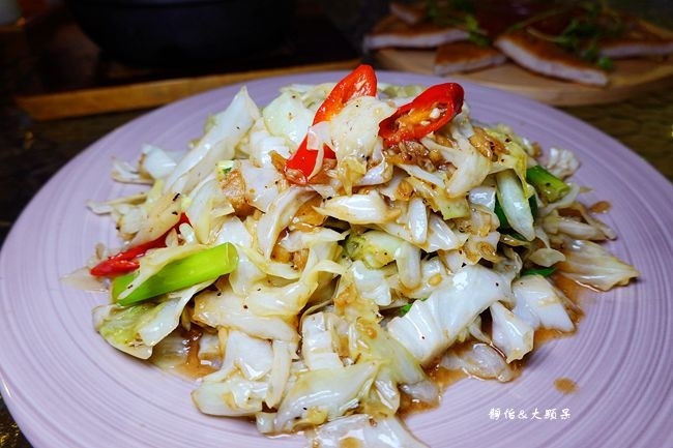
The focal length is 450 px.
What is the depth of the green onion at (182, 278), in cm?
16.1
